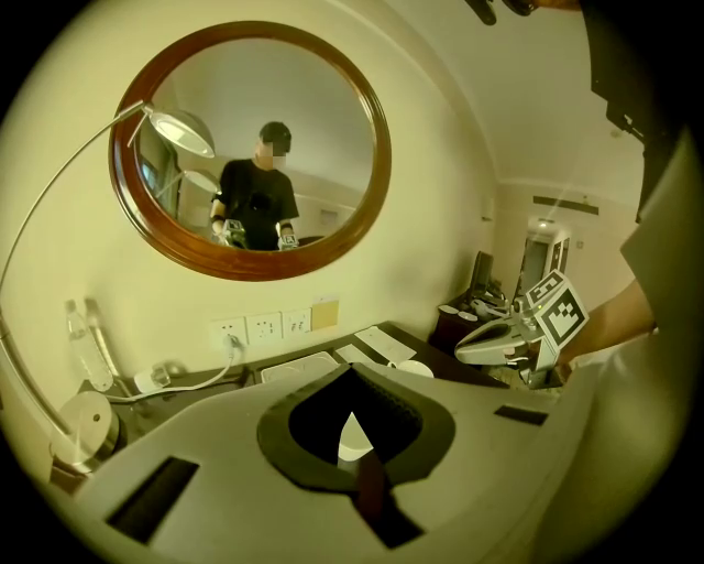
From the viewpoint of this photo, point column 201, row 256 is 10.7 inches away.
From the viewpoint of this photo, point column 326, row 142 is 15.3 inches away.
From the viewpoint of this photo, point column 432, row 184 is 30.6 inches away.
From the viewpoint of this photo, point column 353, row 164 is 18.2 inches away.
From the viewpoint of this photo, point column 318, row 332 is 21.1 inches away.
From the viewpoint of this photo, point column 227, row 258 is 12.1 inches away.
Taking depth into account, point column 353, row 164 and point column 201, row 256 are 19.0 inches apart.
